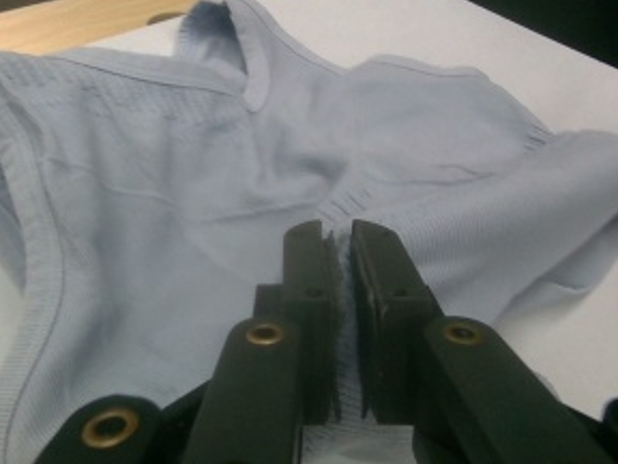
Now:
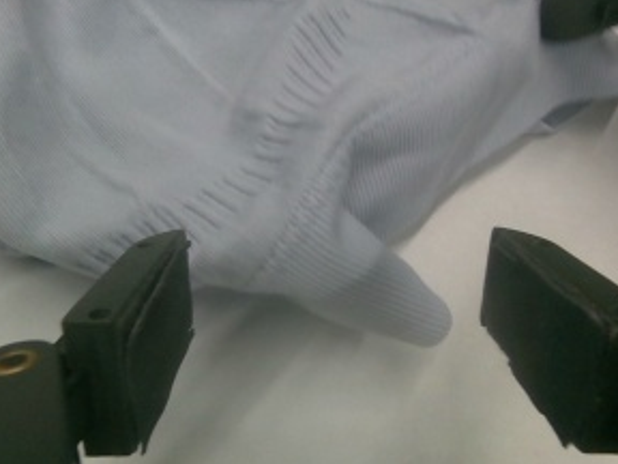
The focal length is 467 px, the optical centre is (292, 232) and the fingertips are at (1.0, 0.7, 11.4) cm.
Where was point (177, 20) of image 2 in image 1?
[224, 242]
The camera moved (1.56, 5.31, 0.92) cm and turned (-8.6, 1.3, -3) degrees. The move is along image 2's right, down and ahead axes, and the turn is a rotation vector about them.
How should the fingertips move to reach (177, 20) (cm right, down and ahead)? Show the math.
Same point in image 1: (224, 242)
Lens distortion: small
Corrected for the turn = (224, 242) rotated by (8.6, -1.3, 3) degrees = (214, 168)
Disparity in y = 168 - 20 = 148 px
Pixels from centre = 168 - 232 = -64 px
Depth = (focal length * move down - pixels from centre * move ahead) / disparity = (467 * 5.31 - (-64) * 0.92) / 148 = (2479.77 - (-58.88)) / 148 = 2538.65 / 148 = 17.2 cm
Right of the camera = (x - centre x) * depth / focal length = (177 - 292) * 17.2 / 467 = -4.2 cm
Down from the camera = (y - centre y) * depth / focal length = (20 - 232) * 17.2 / 467 = -7.8 cm
Offset = (right, down, depth) - fingertips = (-4.2, -7.8, 17.2) - (1.0, 0.7, 11.4) = (-5.2, -8.5, 5.8) cm
Between the fingers? no
